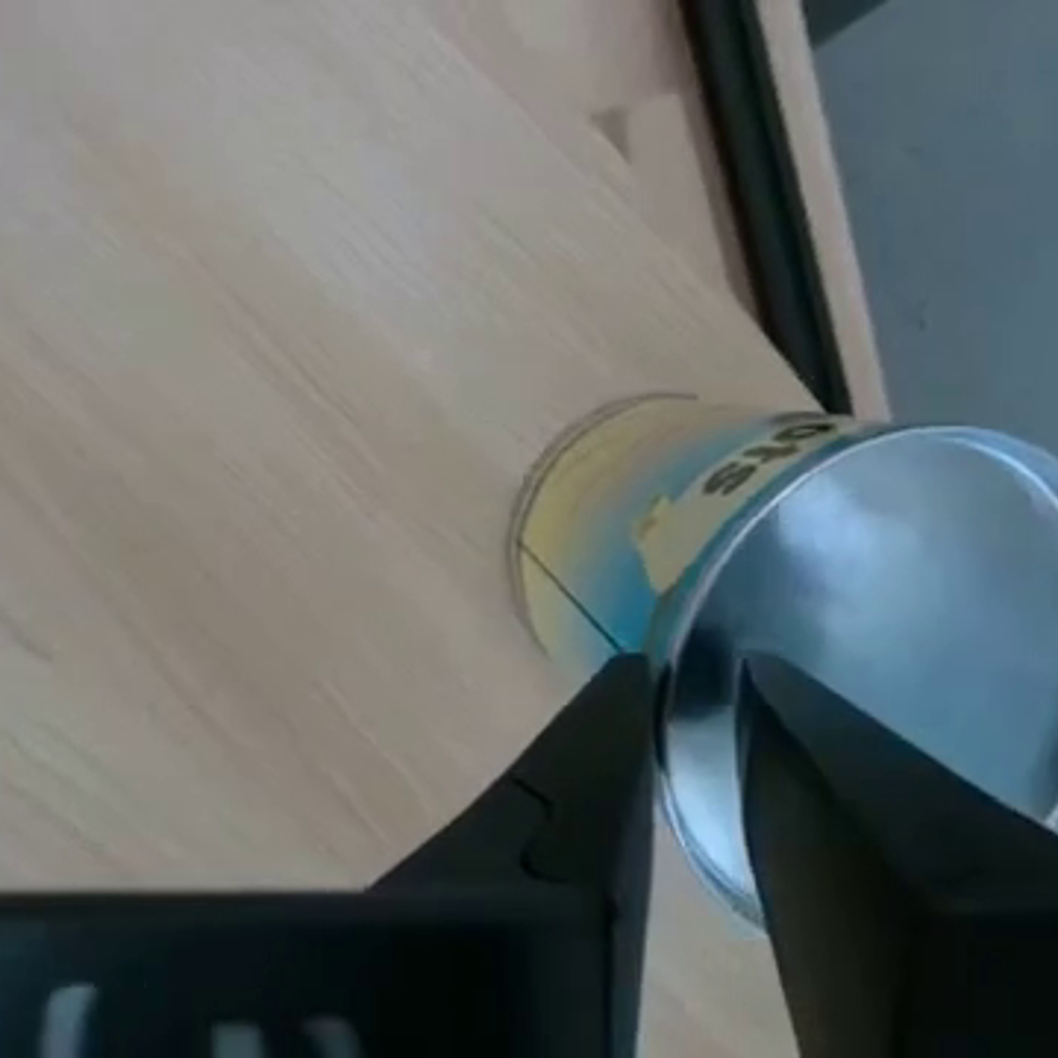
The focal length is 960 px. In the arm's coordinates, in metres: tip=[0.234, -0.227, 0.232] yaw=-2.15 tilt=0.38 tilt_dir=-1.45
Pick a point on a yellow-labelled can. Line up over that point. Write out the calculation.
Yellow-labelled can: at (827, 559)
Where the gripper would land: (579, 612)
Offset right in the picture ≈ 0.017 m
Offset up in the picture ≈ 0.015 m
Picture right, in the arm's axes = (cos(yaw), sin(yaw)) = (cos(-2.15), sin(-2.15)) = (-0.547, -0.837)
Picture up, in the arm's axes = (-sin(yaw), cos(yaw)) = (0.837, -0.547)
Move = offset right * picture right + offset up * picture up = 0.017 * (-0.547, -0.837) + 0.015 * (0.837, -0.547) = (0.003, -0.022) m
Target = tip + move = (0.234, -0.227) + (0.003, -0.022) = (0.237, -0.249) m
Distance to move = sqrt(0.003^2 + (-0.022)^2) = 0.022 m
Lined up already (within 0.02 m)? 0.022 >= 0.02, so no
